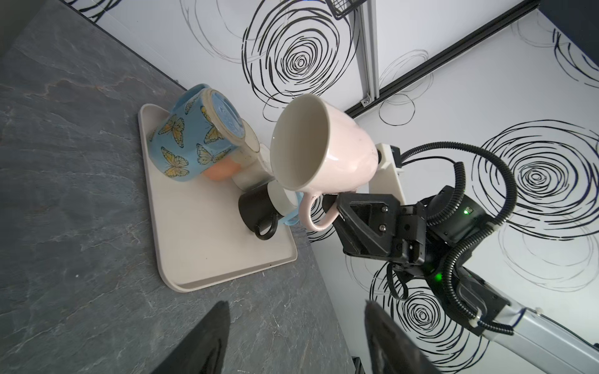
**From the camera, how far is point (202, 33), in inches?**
approximately 16.2 in

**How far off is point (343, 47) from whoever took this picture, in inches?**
approximately 22.1 in

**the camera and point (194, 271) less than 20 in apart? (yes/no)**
yes

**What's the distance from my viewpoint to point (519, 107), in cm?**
approximately 62.4 cm

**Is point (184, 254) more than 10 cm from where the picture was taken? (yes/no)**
yes

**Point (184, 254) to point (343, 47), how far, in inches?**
approximately 23.2 in

